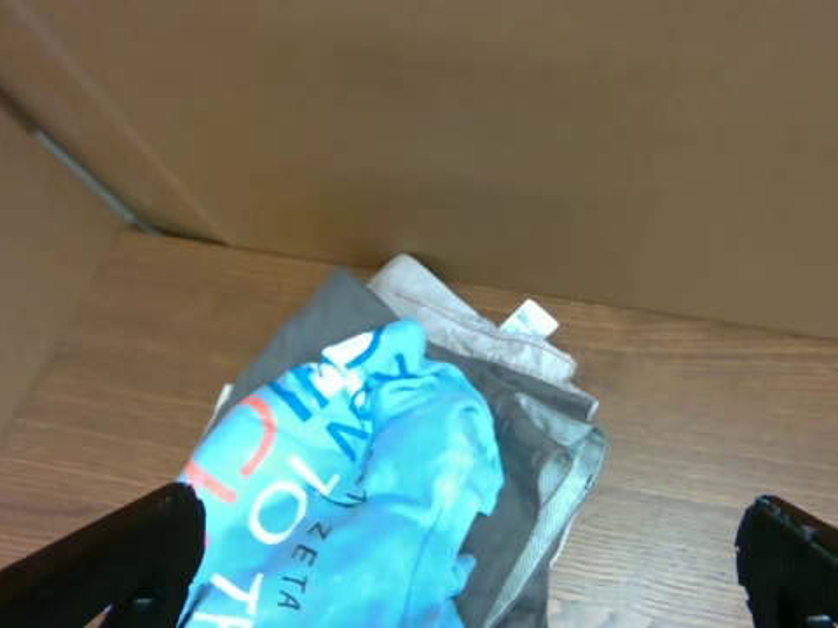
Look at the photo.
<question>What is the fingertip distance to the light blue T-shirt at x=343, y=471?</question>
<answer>28.6cm</answer>
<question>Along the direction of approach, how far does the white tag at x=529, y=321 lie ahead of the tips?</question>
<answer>39.5cm</answer>
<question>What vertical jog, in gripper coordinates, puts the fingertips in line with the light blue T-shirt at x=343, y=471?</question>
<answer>17.6cm down</answer>
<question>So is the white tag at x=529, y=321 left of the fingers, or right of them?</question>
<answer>right</answer>
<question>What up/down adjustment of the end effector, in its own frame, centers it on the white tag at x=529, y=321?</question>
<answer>16.2cm down</answer>
